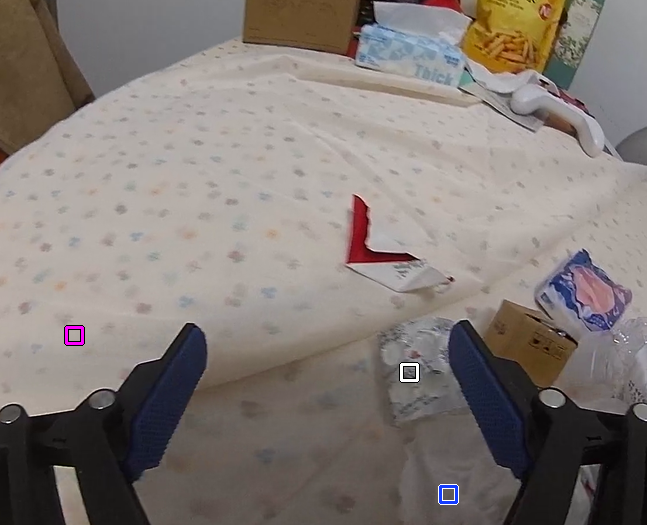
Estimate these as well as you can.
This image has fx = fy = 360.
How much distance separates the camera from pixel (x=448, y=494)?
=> 12 cm
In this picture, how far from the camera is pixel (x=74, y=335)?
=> 14 cm
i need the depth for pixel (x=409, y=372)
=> 14 cm
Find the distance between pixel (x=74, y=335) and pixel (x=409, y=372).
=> 15 cm
